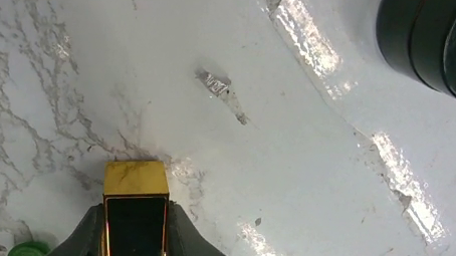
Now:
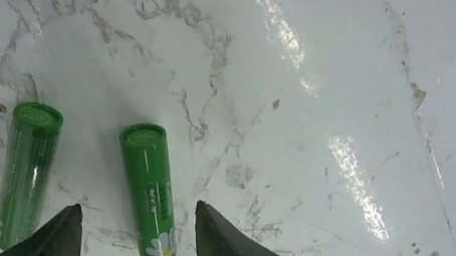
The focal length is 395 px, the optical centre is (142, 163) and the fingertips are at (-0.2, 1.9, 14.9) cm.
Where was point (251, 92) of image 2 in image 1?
[232, 215]
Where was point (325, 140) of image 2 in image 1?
[314, 245]
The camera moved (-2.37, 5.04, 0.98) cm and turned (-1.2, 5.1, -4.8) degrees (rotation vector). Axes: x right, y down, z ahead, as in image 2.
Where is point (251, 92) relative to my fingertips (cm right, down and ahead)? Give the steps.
Same point in image 1: (232, 215)
Lens distortion: small
Corrected for the turn = (232, 215) rotated by (1.2, -5.1, 4.8) degrees = (191, 212)
Shift in y = 212 − 92 = 120 px
Pixels from centre = 212 − 163 = 49 px
Depth = (focal length × move down − pixels from centre × move ahead) ÷ shift = (395 × 5.04 − 49 × 0.98) ÷ 120 = (1990.8 − 48.02) ÷ 120 = 1942.78 ÷ 120 = 16.2 cm
Right of the camera = (x − centre x) × depth ÷ focal length = (251 − 142) × 16.2 ÷ 395 = 4.5 cm
Down from the camera = (y − centre y) × depth ÷ focal length = (92 − 163) × 16.2 ÷ 395 = -2.9 cm
Offset = (right, down, depth) − fingertips = (4.5, -2.9, 16.2) − (-0.2, 1.9, 14.9) = (4.7, -4.8, 1.3) cm
If I closed now, would that point be between the fingertips? no
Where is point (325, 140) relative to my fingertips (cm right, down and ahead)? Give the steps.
Same point in image 1: (314, 245)
Lens distortion: small
Corrected for the turn = (314, 245) rotated by (1.2, -5.1, 4.8) degrees = (266, 246)
Shift in y = 246 − 140 = 106 px
Pixels from centre = 246 − 163 = 83 px
Depth = (focal length × move down − pixels from centre × move ahead) ÷ shift = (395 × 5.04 − 83 × 0.98) ÷ 106 = (1990.8 − 81.34) ÷ 106 = 1909.46 ÷ 106 = 18.0 cm
Right of the camera = (x − centre x) × depth ÷ focal length = (325 − 142) × 18.0 ÷ 395 = 8.3 cm
Down from the camera = (y − centre y) × depth ÷ focal length = (140 − 163) × 18.0 ÷ 395 = -1.0 cm
Offset = (right, down, depth) − fingertips = (8.3, -1.0, 18.0) − (-0.2, 1.9, 14.9) = (8.5, -2.9, 3.1) cm
If I closed now, would that point be between the fingertips? no
